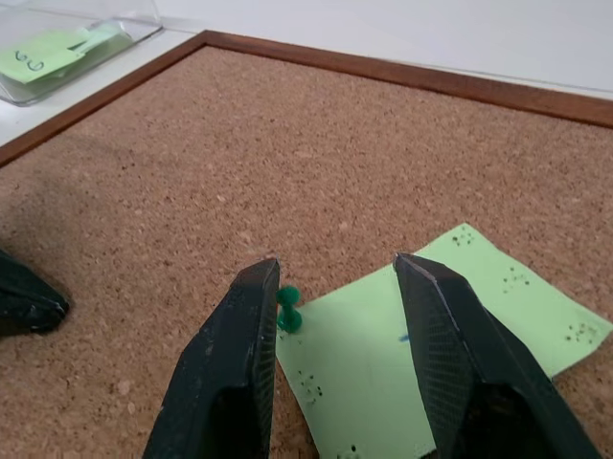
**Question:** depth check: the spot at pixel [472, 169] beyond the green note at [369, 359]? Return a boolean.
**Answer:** true

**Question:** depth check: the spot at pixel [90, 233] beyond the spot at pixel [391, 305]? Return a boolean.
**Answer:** true

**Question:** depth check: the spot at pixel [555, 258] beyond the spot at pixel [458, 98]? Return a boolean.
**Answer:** false

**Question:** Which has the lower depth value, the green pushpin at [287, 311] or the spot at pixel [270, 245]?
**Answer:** the green pushpin at [287, 311]

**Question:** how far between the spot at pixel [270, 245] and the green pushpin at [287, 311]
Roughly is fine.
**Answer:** approximately 3 centimetres

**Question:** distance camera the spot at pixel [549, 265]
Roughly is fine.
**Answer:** approximately 11 centimetres

